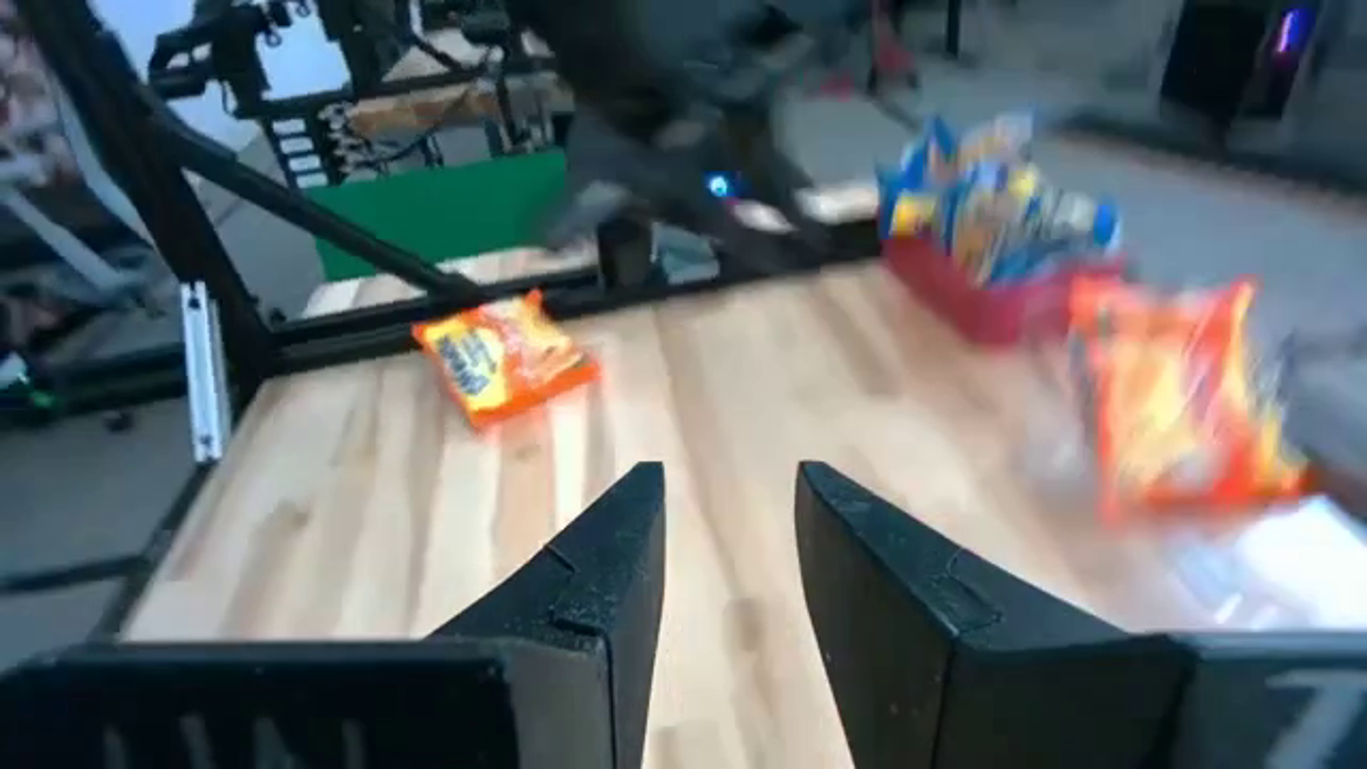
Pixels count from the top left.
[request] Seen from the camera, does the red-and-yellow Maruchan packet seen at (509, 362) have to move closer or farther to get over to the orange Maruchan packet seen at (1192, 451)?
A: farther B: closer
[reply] B
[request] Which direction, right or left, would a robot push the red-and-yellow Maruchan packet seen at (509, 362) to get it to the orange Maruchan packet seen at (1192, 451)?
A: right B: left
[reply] A
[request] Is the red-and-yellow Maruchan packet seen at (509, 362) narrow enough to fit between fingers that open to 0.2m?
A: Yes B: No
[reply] A
